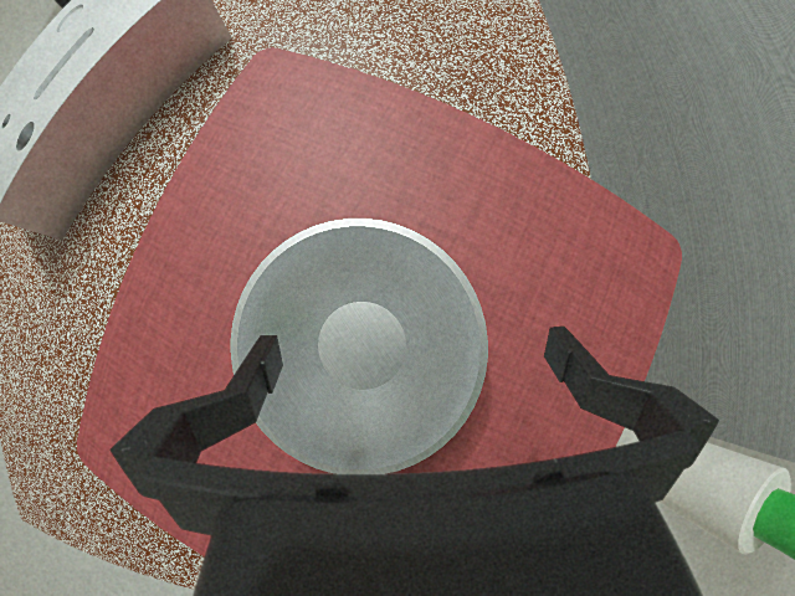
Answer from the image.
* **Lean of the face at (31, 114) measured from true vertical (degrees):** 90 deg
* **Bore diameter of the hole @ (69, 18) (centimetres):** 3.0 cm
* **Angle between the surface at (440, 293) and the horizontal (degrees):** 50 deg
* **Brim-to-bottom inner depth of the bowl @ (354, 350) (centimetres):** 3.6 cm
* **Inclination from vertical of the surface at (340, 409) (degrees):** 48 deg
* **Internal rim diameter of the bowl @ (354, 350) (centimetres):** 11.3 cm
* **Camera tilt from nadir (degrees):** 4 deg
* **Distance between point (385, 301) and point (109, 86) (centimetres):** 23.3 cm
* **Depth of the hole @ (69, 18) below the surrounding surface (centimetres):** 0.3 cm
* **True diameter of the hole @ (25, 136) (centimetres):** 2.2 cm
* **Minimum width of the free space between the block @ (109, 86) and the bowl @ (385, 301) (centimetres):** 17.4 cm
